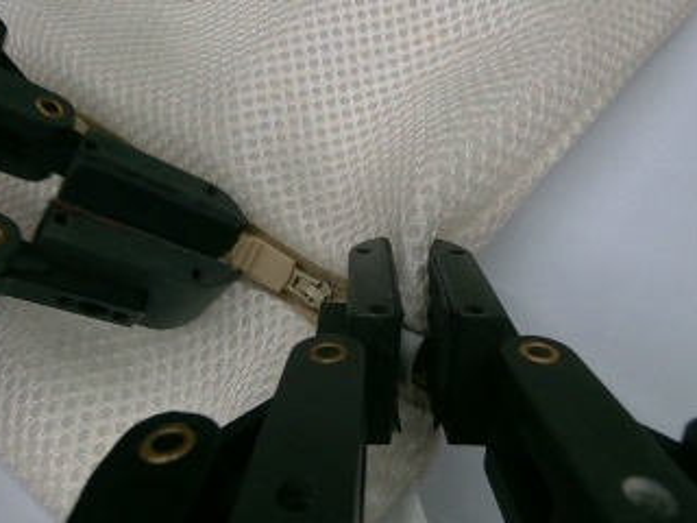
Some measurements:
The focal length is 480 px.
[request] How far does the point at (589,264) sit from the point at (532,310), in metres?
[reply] 0.025
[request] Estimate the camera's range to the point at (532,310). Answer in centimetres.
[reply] 13.7
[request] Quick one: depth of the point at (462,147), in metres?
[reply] 0.101
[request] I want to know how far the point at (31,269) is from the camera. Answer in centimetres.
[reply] 9.8
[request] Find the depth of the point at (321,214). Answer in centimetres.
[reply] 11.9
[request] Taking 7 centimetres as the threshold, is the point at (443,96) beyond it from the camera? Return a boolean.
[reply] true
